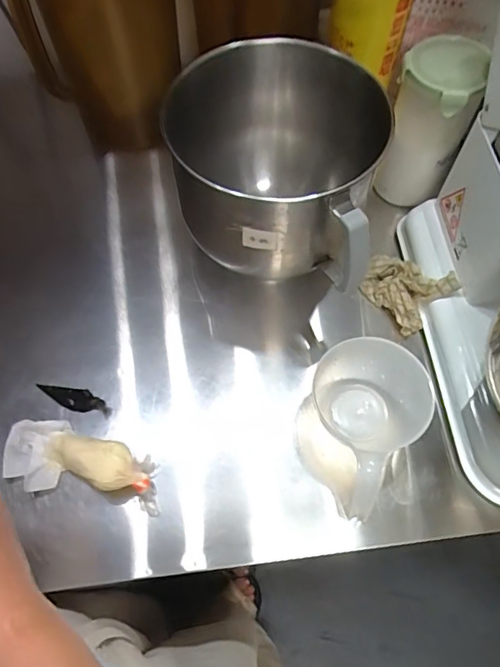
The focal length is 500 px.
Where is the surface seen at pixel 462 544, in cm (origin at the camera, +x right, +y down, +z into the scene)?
(52.2, 52.0, 122.3)

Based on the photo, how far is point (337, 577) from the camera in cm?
121.0

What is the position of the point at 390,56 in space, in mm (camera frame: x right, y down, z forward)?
(164, -323, 587)

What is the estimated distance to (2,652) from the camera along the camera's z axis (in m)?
0.241

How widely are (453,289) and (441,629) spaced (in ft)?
3.235

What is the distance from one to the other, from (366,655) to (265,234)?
1.134m

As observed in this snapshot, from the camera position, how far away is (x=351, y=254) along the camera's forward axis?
48.2cm

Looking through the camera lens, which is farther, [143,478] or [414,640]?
[414,640]

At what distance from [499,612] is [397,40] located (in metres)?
1.267

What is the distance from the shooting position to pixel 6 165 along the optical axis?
4.043 ft

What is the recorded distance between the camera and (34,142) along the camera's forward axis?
115.1cm

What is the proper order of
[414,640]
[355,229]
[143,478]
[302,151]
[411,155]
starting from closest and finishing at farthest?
[355,229] → [143,478] → [302,151] → [411,155] → [414,640]

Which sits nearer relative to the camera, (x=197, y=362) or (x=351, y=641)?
(x=197, y=362)

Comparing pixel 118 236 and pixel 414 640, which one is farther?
pixel 414 640

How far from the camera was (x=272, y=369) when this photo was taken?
0.610 m

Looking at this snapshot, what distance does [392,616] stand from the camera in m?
1.200

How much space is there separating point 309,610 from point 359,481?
87.5cm

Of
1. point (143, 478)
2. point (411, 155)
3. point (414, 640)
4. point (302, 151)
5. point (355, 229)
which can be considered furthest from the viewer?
point (414, 640)

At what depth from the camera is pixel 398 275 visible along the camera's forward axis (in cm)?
63.3

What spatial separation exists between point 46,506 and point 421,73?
63.7cm

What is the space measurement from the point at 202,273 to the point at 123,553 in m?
0.348

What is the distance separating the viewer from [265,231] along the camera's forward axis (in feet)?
1.620

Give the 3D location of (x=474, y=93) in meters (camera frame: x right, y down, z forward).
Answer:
(0.247, -0.264, 0.554)
